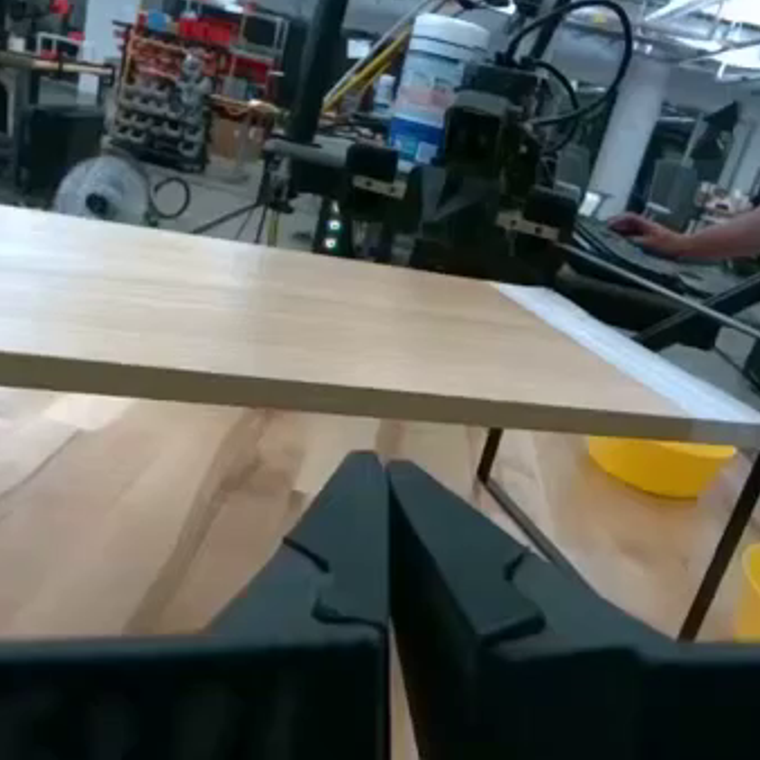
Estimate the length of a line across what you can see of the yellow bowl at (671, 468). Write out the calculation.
Actual size ≈ 8.9 cm
Edge pixels: (599, 464), (716, 473)
Size in pixels = √((716 - 599)² + (473 - 464)²) = 117 px
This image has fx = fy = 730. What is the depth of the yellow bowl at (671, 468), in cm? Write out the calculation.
Distance from the camera = focal length × actual size / size in pixels = 730 × 8.9 / 117 = 55.5 cm
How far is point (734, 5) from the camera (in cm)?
315.2
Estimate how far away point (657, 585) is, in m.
0.45
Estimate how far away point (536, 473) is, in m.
0.56
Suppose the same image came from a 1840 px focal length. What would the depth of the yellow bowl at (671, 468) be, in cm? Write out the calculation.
Distance from the camera = focal length × actual size / size in pixels = 1840 × 8.9 / 117 = 140.0 cm
